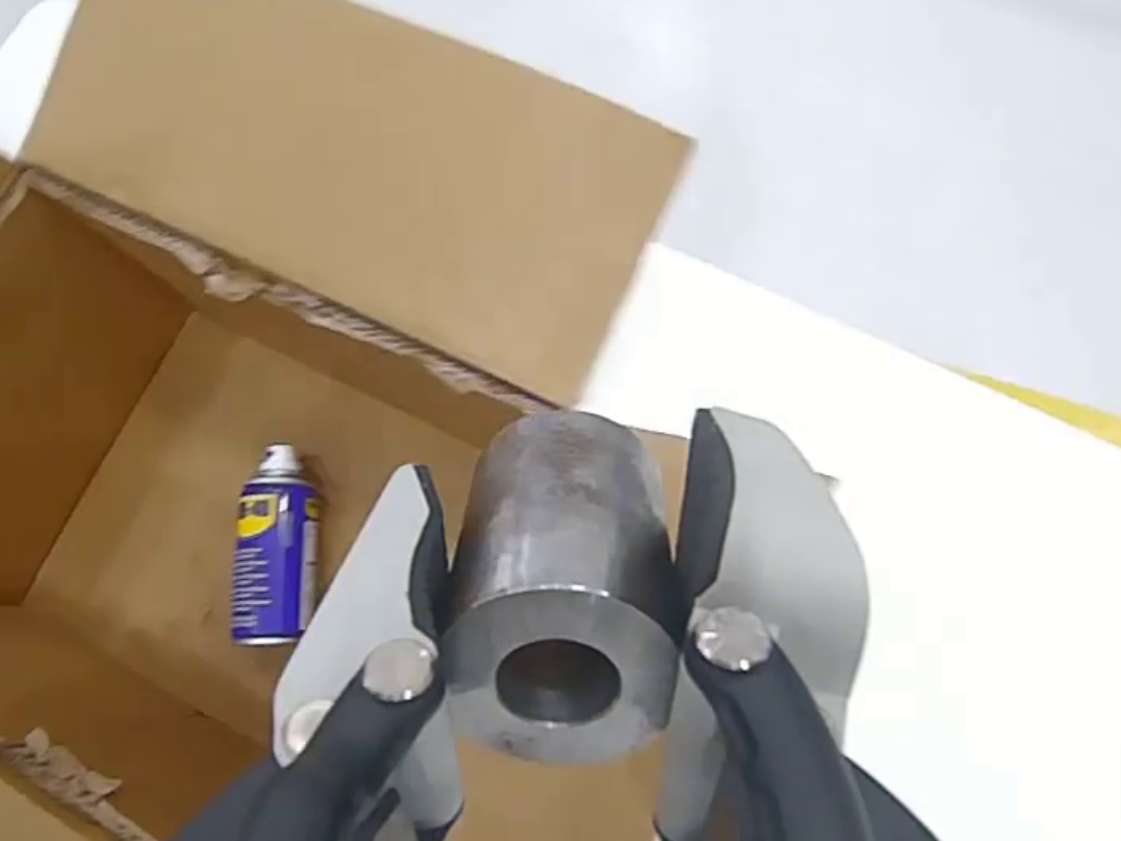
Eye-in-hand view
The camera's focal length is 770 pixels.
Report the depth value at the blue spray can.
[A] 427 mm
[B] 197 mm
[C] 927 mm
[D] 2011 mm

A

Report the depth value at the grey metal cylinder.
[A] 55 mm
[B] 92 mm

B

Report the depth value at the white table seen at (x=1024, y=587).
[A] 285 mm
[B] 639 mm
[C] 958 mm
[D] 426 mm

D

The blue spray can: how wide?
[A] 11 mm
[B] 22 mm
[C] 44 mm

C

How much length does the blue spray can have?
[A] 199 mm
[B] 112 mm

B

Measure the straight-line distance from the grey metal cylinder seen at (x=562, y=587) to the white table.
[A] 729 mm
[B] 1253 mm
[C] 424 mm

C

